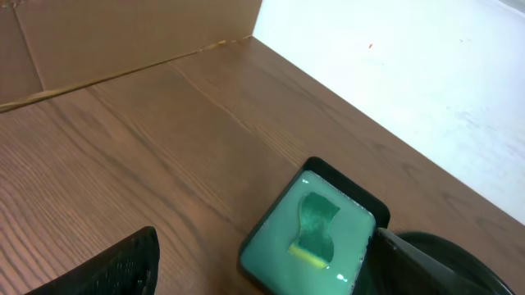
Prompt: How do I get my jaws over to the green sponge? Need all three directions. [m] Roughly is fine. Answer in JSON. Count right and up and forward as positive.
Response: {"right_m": 0.08, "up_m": -0.25, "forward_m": 0.24}

